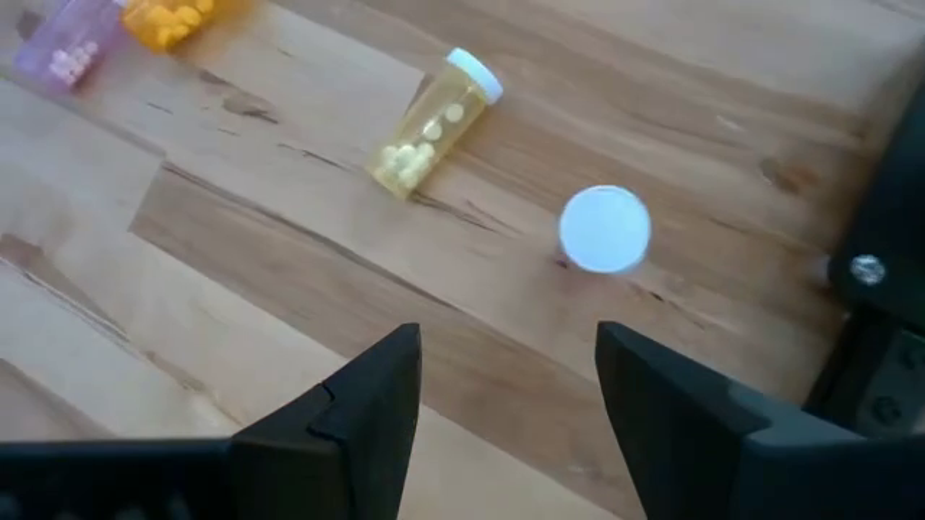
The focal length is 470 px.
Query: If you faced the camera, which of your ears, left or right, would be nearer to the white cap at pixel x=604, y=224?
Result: left
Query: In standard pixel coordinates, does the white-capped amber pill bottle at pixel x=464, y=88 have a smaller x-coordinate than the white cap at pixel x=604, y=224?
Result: yes
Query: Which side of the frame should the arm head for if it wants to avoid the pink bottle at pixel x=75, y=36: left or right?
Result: right
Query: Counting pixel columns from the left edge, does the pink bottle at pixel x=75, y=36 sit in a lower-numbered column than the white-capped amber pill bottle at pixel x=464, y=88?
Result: yes
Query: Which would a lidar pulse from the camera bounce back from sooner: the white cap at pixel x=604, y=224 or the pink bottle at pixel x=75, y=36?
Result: the white cap
